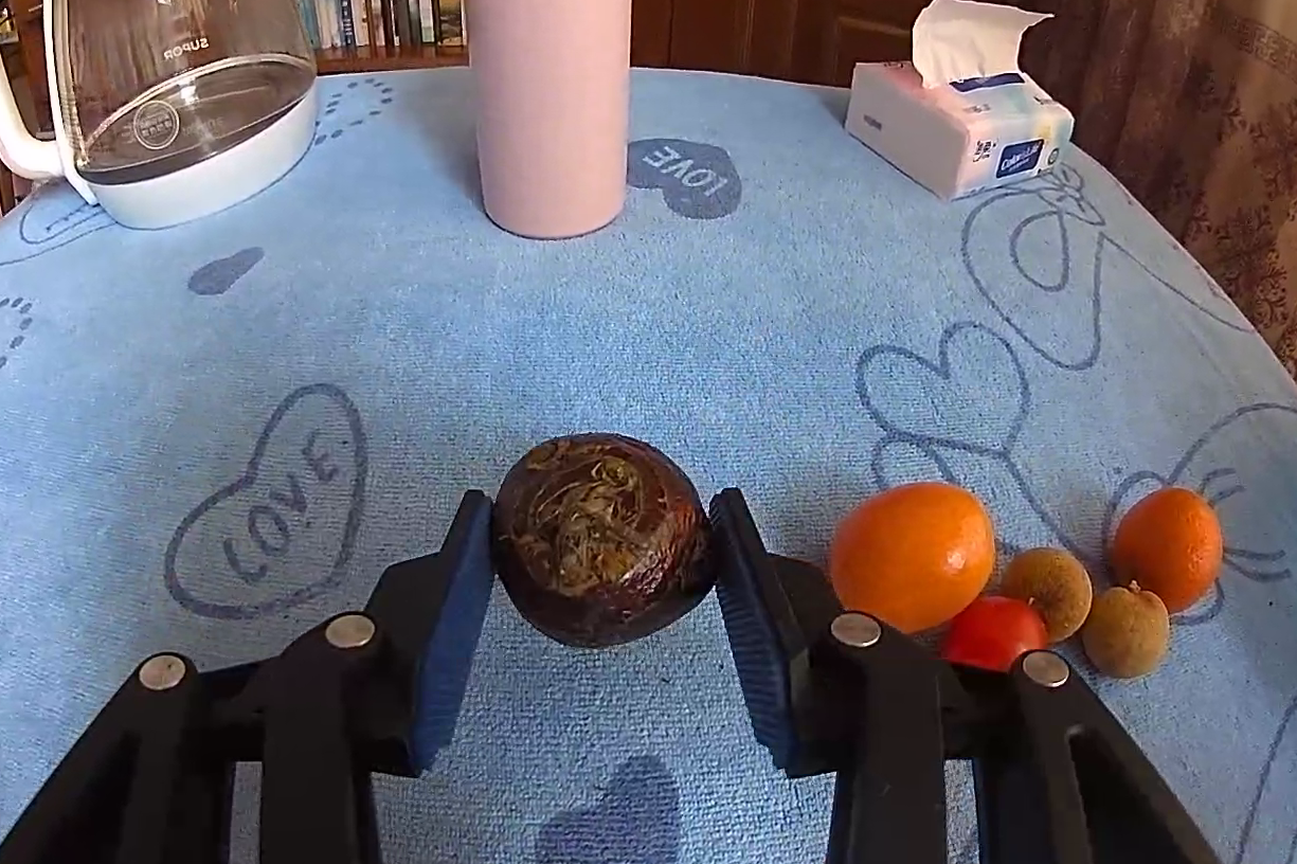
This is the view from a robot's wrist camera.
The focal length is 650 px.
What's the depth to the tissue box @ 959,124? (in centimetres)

Close to 28.4 cm.

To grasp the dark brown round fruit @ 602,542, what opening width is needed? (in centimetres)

Roughly 3.9 cm.

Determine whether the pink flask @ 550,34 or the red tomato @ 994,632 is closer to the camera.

It looks like the red tomato is nearer.

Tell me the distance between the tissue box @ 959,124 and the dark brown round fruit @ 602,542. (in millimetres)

I get 293 mm.

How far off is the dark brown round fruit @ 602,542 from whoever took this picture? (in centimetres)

Depth: 10.4 cm.

